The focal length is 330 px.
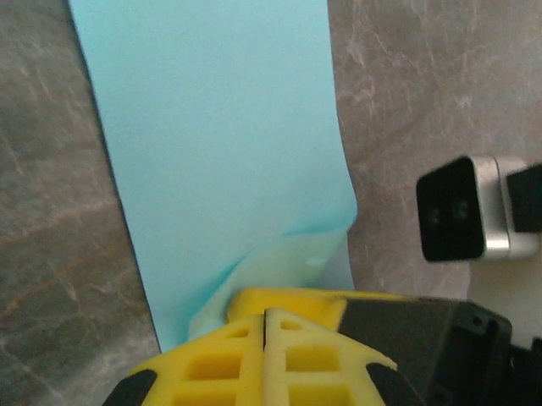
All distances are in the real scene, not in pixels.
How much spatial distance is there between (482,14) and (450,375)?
265 mm

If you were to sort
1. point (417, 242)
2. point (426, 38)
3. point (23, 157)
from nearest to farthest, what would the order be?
1. point (23, 157)
2. point (426, 38)
3. point (417, 242)

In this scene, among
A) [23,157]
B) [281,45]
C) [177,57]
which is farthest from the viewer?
[281,45]

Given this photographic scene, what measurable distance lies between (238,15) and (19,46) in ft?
0.20

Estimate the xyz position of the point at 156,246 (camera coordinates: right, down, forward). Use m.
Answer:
(-0.032, 0.013, 0.097)

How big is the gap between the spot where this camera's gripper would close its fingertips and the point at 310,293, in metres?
0.02

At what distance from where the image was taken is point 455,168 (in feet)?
0.44

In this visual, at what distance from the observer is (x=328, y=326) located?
9.3cm

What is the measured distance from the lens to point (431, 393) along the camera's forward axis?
0.09 metres

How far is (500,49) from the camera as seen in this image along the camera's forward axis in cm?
28.5

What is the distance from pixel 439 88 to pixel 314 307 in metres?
0.18

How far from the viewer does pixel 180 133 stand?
0.322 feet

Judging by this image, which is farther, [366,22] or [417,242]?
[417,242]

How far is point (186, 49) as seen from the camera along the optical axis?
96 millimetres

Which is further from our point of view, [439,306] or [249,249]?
[249,249]

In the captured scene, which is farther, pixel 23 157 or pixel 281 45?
pixel 281 45

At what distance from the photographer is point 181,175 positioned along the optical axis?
100 mm

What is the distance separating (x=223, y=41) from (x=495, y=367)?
0.13m

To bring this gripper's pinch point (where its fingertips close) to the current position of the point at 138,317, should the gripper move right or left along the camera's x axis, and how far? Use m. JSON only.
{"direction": "left", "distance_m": 0.039}

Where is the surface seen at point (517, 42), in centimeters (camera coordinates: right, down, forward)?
(23.7, -15.3, 31.3)

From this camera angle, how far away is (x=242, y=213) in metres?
0.12

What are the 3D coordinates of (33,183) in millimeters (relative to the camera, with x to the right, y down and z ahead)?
(-54, -5, 76)

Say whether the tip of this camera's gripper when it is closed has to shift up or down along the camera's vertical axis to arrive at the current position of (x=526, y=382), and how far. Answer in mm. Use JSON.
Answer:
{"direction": "down", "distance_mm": 19}

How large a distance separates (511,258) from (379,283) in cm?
8.2

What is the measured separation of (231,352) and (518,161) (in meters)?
0.12

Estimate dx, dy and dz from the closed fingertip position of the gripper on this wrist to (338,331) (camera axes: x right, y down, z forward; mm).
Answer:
(19, 1, -1)

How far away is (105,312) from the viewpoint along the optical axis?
0.09m
